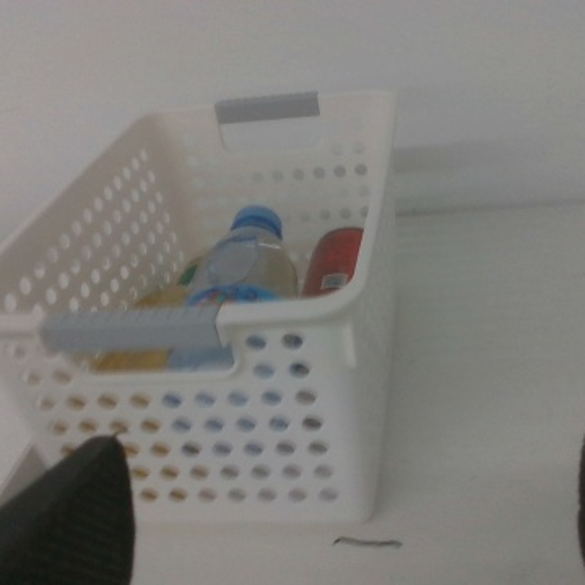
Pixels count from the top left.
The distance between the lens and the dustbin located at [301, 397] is 12.1 in.
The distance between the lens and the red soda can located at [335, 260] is 18.4 in.
